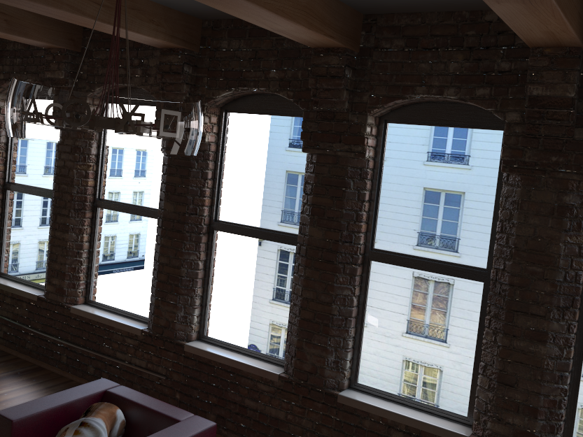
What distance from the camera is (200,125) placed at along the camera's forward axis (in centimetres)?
264

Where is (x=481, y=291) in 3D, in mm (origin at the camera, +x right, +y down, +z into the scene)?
(1256, 481, 4118)

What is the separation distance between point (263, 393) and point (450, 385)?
145 cm

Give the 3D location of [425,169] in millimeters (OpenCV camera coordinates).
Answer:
(939, -343, 4316)

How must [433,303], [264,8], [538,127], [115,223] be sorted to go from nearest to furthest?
1. [264,8]
2. [538,127]
3. [433,303]
4. [115,223]

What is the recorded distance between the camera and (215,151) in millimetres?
5239

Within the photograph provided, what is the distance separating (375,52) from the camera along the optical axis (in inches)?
167

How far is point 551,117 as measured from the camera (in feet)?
11.7

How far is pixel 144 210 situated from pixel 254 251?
4.16 feet

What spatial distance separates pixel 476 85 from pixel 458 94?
0.12m

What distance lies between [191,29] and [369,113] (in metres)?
1.70

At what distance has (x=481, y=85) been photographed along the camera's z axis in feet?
12.7

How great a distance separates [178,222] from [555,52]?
3221mm

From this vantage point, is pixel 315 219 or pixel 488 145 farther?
pixel 315 219

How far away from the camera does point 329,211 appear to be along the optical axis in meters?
4.51

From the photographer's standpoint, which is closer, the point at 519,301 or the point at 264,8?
the point at 264,8

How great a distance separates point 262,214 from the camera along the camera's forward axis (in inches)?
199

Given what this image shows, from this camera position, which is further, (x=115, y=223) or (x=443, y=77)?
(x=115, y=223)

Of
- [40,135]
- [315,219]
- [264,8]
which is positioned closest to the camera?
[40,135]

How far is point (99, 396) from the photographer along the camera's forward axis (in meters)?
4.36

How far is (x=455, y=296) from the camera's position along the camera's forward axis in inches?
166

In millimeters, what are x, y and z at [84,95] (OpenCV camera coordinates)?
(-762, -453, 2271)

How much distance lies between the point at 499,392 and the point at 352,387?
3.68 ft
